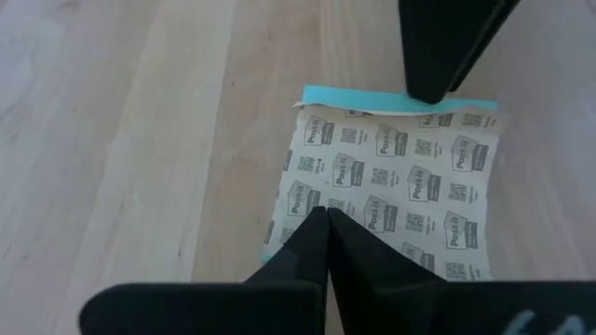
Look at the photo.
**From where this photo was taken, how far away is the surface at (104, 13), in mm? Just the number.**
162

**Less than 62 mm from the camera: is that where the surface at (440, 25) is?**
No.

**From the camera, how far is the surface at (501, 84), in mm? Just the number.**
133

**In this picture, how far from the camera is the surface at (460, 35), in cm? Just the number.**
9.1

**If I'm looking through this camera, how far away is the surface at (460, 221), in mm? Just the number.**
105

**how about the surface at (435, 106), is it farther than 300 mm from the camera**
No.

